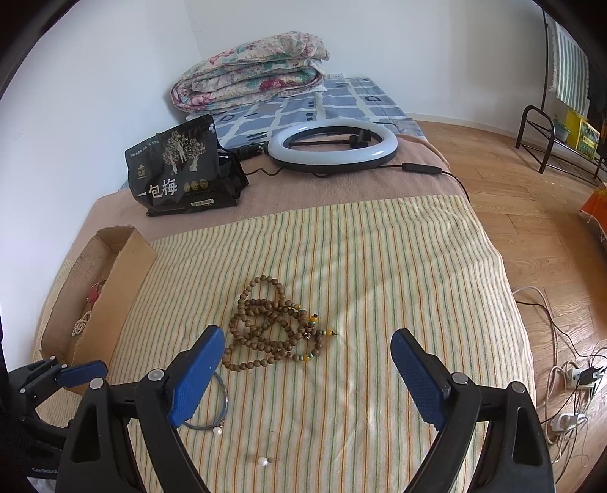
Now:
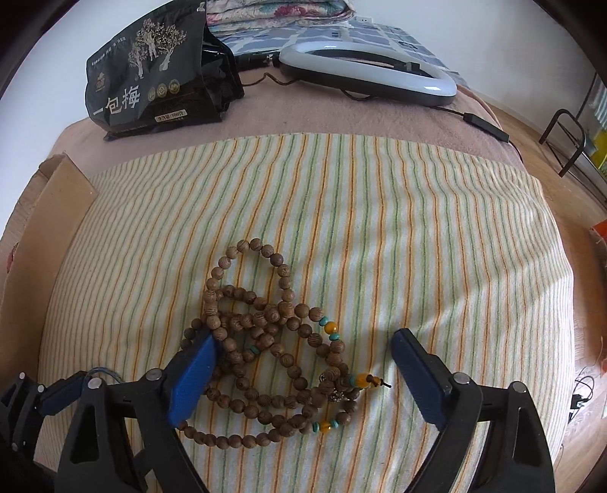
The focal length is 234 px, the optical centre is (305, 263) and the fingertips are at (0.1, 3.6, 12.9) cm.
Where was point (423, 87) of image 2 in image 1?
[368, 155]
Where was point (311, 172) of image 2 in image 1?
[293, 234]
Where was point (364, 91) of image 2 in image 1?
[325, 171]
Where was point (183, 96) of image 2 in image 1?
[209, 189]
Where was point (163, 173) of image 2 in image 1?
[207, 242]
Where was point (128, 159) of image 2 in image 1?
[178, 232]
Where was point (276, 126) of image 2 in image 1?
[272, 207]
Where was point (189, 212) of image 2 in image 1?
[229, 263]
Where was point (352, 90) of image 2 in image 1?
[317, 172]
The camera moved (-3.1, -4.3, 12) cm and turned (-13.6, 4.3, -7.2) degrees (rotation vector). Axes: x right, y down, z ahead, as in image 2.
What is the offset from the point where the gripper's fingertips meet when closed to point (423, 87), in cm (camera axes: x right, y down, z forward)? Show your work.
In image 1: (368, 155)
Lens distortion: too large to triangulate
Depth ≈ 17.2 cm
Right of the camera ≈ 12.7 cm
Down from the camera ≈ -18.9 cm
From the fingertips = (right, down, depth) - fingertips = (12.7, -18.9, 17.2) - (0.1, 3.6, 12.9) = (12.6, -22.5, 4.3) cm
Would closing now pinch that exact spot? no
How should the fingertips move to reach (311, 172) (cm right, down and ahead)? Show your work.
In image 1: (293, 234)
Lens distortion: small
With the camera's turn undone = (293, 234) rotated by (13.6, -4.3, 7.2) degrees = (282, 172)
Disparity in x = 282 - 311 = -29 px
Pixels from centre = 282 - 305 = -23 px
Depth = (focal length · move right - pixels from centre · move ahead) / disparity = (234 · (-3.1) - (-23) · 12) / (-29) = (-725.4 - (-276)) / (-29) = -449.4 / (-29) = 15.5 cm
Right of the camera ≈ 0.4 cm
Down from the camera ≈ -6.4 cm
From the fingertips = (right, down, depth) - fingertips = (0.4, -6.4, 15.5) - (0.1, 3.6, 12.9) = (0.3, -10.0, 2.6) cm
Would closing now pinch that exact spot? no
